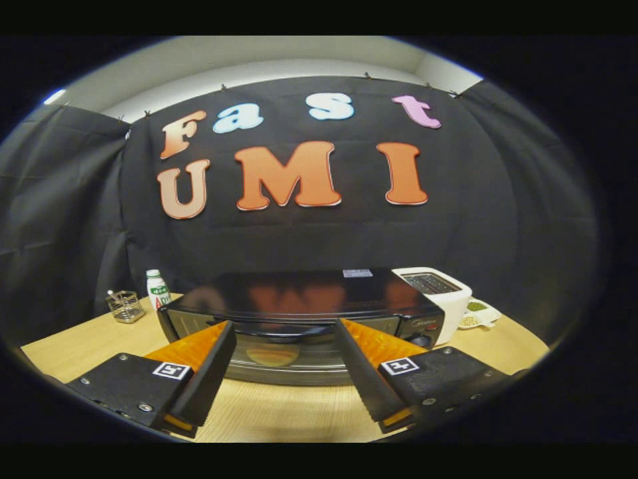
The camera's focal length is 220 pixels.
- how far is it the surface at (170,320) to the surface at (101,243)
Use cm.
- Close to 114.5 cm.
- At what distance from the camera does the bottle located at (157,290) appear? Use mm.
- That's 470 mm.
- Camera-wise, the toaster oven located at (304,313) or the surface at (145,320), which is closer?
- The toaster oven located at (304,313) is closer.
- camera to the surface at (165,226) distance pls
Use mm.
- 909 mm or so.
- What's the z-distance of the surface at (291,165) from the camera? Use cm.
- Around 82.9 cm.
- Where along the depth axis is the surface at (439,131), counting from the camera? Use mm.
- I'd estimate 795 mm.
